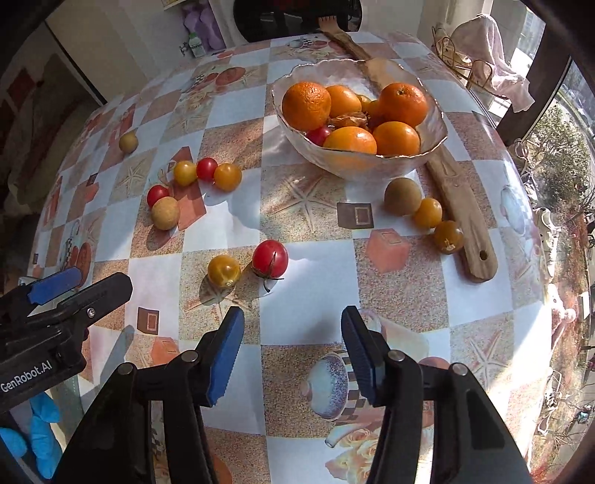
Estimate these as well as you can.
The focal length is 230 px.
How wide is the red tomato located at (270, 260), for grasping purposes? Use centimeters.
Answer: About 2.1 centimeters
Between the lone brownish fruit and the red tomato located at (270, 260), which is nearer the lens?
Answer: The red tomato
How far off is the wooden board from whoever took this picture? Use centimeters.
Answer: About 13.2 centimeters
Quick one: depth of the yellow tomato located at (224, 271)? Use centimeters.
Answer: About 13.5 centimeters
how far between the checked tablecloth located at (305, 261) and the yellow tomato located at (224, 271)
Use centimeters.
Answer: About 5.2 centimeters
